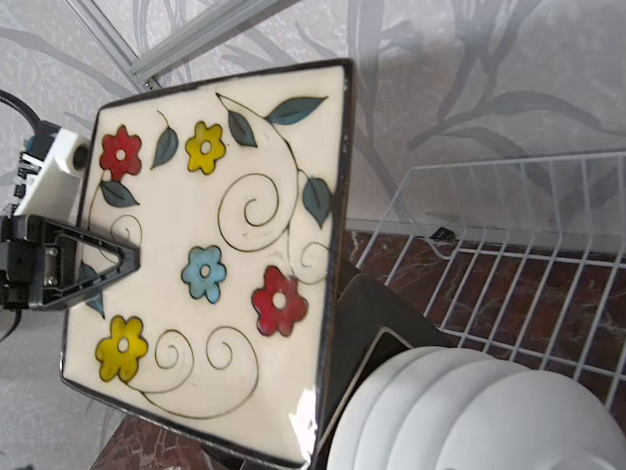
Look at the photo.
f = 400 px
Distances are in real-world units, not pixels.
* **est. distance pixel (603, 335) to pixel (153, 389):** 43.2 centimetres
* **distance between pixel (30, 375) and pixel (502, 33):** 84.1 centimetres
* **sensor-to-pixel (30, 375) distance:** 63.8 centimetres
* **pixel (515, 376) depth from viewpoint:** 30.0 centimetres
* **real distance pixel (206, 428) to pixel (515, 376):** 21.1 centimetres
* **more distant: pixel (502, 33) or pixel (153, 389):** pixel (502, 33)
* **pixel (603, 335) depth (from camera):** 45.0 centimetres
* **pixel (206, 428) z-depth:** 22.7 centimetres
